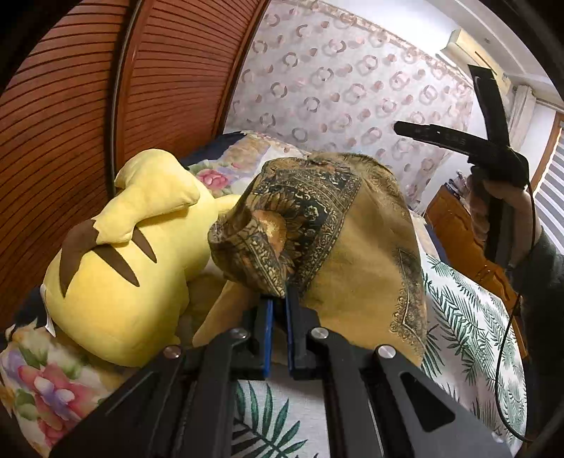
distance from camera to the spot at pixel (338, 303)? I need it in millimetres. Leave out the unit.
112
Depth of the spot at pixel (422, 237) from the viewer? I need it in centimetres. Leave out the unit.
109.8
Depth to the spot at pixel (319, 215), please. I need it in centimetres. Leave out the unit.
13.9
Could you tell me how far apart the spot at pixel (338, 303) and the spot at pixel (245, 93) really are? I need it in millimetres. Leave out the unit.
2107
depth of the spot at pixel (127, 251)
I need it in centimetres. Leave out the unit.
23.2
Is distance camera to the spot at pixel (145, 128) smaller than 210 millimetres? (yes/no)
no
